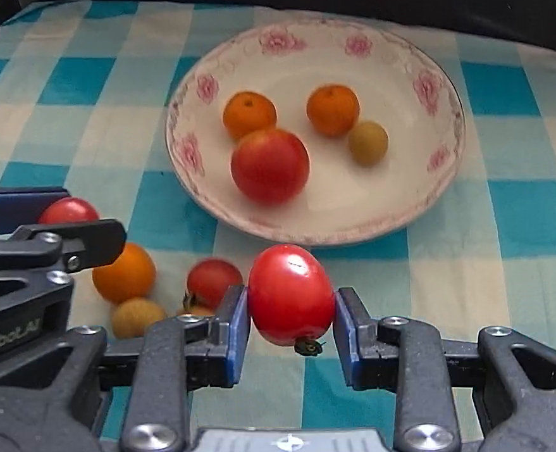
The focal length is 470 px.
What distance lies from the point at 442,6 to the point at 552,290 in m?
0.233

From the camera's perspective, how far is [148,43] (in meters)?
0.365

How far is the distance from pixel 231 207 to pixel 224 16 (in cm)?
20.2

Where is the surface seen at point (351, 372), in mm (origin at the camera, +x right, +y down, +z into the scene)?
(16, 32, 100)

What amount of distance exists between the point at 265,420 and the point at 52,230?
0.143 meters

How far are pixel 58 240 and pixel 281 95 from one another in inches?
8.67

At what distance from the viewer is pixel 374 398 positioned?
0.222 metres

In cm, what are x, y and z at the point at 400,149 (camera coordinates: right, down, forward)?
(7.6, -4.7, 28.5)

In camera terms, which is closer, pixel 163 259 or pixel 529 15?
pixel 163 259

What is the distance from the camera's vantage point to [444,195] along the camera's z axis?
0.276 m

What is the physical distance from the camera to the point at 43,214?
0.571 ft

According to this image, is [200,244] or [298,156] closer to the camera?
[298,156]

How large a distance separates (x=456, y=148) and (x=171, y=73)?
220 millimetres

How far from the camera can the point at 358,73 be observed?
31.7cm

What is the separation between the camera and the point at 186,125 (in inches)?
11.22

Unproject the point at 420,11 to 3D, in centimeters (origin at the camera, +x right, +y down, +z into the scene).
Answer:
(11.6, -17.2, 34.0)

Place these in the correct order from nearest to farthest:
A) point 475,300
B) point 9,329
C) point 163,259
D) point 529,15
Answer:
point 9,329
point 475,300
point 163,259
point 529,15

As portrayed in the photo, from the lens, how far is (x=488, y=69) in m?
0.327

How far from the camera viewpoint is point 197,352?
9.8cm

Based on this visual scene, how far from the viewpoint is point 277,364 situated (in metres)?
0.236

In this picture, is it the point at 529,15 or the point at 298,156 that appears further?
the point at 529,15

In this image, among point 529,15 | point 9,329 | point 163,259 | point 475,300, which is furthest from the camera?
point 529,15

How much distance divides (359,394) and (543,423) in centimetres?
17.7
